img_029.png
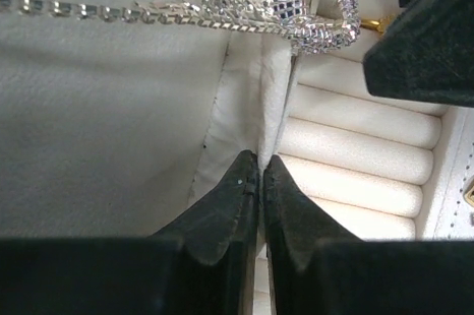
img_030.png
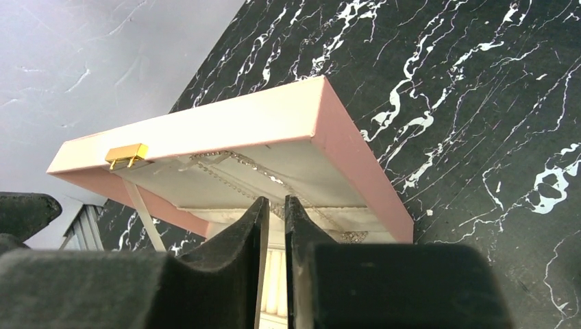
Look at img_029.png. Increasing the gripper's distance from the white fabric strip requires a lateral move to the left.
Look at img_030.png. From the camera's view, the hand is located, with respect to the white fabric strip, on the right.
